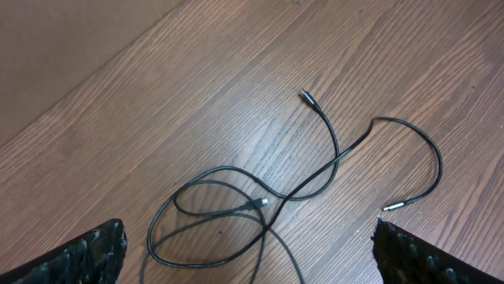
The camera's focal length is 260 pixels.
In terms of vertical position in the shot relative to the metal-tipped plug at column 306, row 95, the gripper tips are further down.
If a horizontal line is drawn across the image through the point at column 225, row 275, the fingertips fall above it.
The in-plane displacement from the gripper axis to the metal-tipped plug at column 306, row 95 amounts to 85 millimeters right and 38 millimeters down.
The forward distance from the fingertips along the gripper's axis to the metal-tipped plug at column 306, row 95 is 323 millimeters.
